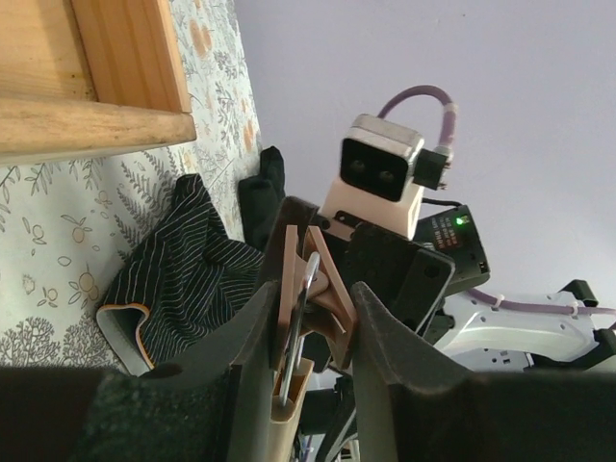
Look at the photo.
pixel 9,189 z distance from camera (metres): 0.175
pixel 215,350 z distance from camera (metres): 0.084
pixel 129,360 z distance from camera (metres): 0.238
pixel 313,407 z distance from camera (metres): 0.597
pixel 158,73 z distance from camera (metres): 0.228
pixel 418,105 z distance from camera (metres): 0.757
